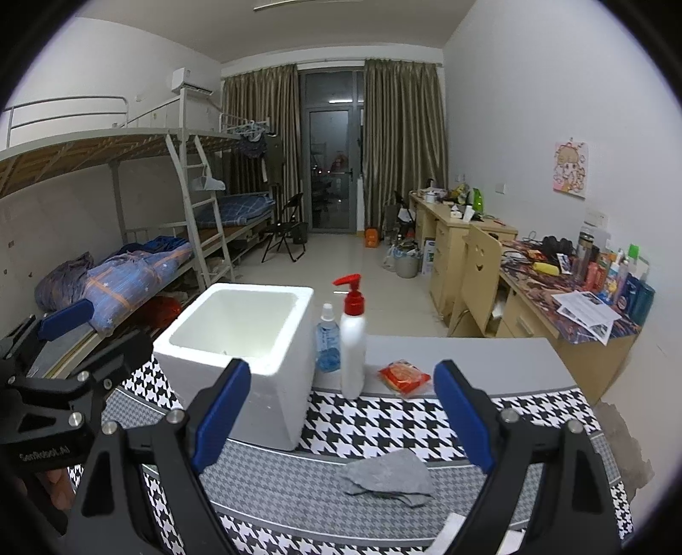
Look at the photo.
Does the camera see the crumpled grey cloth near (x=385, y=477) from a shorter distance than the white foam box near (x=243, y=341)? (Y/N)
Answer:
Y
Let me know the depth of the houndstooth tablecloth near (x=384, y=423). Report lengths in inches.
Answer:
Approx. 13.7 in
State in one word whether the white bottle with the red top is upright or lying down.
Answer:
Upright
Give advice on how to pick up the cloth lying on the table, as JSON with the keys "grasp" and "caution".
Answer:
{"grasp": "pinch a raised fold or an edge of the cloth and lift straight up", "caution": "avoid catching the table covering underneath"}
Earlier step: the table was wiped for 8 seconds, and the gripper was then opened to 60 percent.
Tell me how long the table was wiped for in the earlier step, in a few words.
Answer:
8 seconds
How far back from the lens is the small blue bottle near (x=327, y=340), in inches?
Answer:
Approx. 16.7 in
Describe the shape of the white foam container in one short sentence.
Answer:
It is a deep, box-like container with rounded corners and a roughly rectangular opening.
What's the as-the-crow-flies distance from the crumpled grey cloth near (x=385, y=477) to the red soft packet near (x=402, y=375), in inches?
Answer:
Approx. 7.4 in
